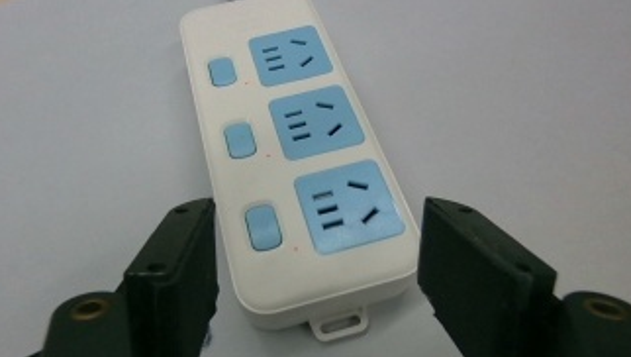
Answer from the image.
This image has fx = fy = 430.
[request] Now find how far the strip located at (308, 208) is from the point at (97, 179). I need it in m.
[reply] approx. 0.114m
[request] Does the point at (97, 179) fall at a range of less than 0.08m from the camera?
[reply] no
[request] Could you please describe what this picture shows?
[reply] A white power strip with three light blue socket panels and three matching switches lies on a plain pale surface, with two dark gripper fingers at the lower edges of the view.
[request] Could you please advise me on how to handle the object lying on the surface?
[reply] Please grip the power strip by the sides of its white casing, keeping clear of the socket slots and switches.
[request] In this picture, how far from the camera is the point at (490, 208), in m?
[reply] approx. 0.197m
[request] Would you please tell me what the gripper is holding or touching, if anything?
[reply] The gripper does not appear to be holding anything, as its fingers are open.
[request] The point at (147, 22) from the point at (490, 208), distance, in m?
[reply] approx. 0.227m
